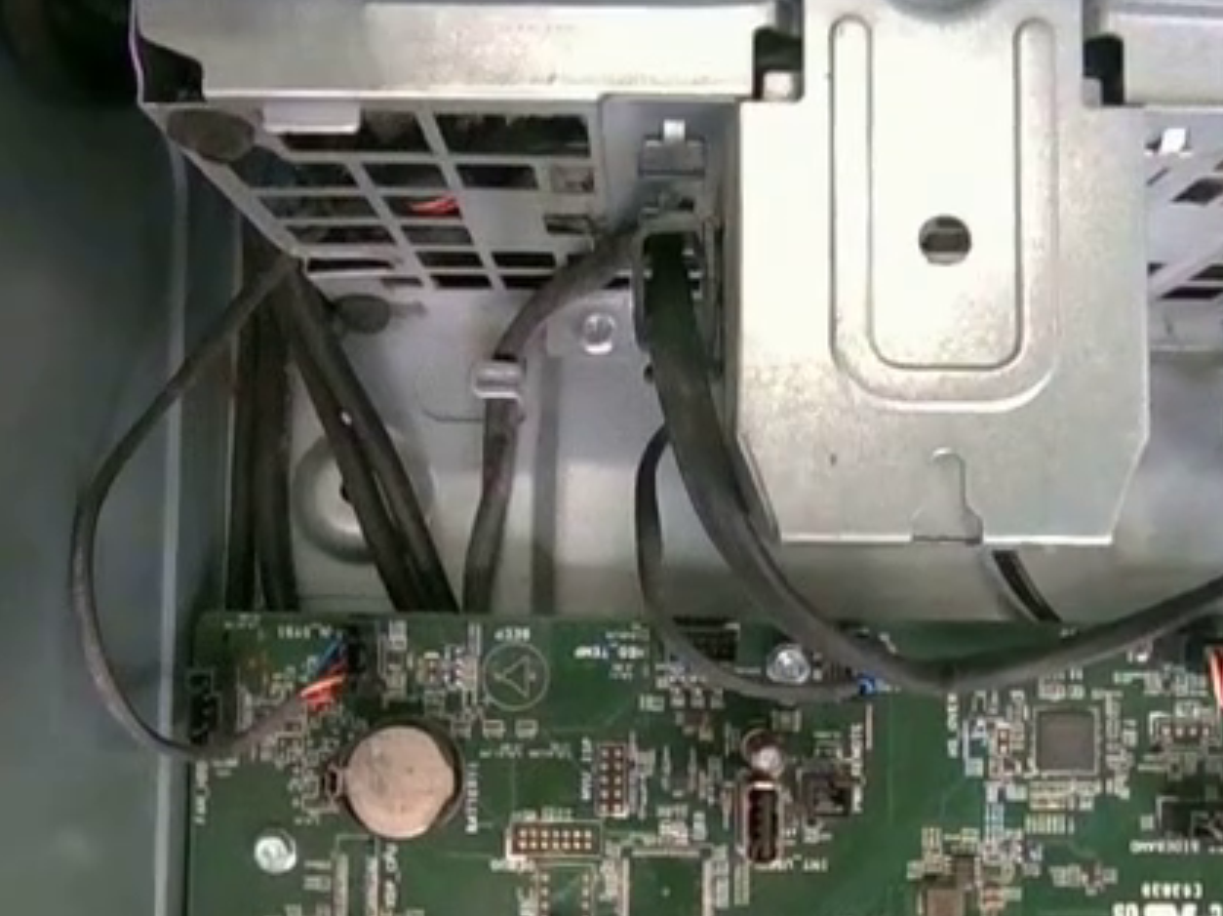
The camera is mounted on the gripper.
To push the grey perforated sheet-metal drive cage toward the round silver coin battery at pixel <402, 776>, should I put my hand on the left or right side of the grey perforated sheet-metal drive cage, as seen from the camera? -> right
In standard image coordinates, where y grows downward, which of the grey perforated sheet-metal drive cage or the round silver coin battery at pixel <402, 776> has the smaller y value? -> the grey perforated sheet-metal drive cage
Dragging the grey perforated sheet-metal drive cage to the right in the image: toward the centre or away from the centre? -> away from the centre
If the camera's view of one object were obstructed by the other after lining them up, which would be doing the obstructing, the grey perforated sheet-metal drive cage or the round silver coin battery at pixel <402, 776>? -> the grey perforated sheet-metal drive cage
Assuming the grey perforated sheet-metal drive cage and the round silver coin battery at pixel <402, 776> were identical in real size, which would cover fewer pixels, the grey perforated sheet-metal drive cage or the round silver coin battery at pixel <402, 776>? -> the round silver coin battery
